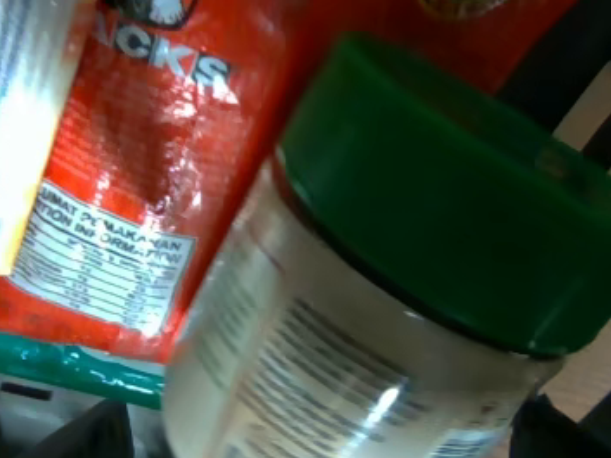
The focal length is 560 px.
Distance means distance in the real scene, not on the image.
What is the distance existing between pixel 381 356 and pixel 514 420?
0.027 metres

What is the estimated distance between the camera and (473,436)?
90 mm

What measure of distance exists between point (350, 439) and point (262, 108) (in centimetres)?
6.4

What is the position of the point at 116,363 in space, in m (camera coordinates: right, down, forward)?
(-0.057, 0.041, 0.170)

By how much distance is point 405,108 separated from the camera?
0.265 feet

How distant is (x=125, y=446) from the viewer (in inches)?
3.94

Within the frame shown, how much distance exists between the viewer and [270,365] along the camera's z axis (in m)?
0.093

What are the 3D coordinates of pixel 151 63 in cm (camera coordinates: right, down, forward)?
(-2.9, -3.2, 10.8)

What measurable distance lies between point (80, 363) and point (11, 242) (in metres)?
0.060

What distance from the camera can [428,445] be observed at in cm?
9.0

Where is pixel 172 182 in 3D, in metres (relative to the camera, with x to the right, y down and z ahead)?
(-0.028, -0.010, 0.119)

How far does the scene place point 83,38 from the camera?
0.338ft

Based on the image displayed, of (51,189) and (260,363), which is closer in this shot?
(260,363)

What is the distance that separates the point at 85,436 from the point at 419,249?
5.7cm

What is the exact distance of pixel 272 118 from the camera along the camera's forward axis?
113 millimetres

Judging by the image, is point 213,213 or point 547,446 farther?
point 213,213

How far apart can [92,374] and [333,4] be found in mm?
131

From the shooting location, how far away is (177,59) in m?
0.108

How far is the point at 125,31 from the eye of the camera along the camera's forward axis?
105mm

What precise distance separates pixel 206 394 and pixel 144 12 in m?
0.070

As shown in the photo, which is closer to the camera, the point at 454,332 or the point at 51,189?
the point at 454,332
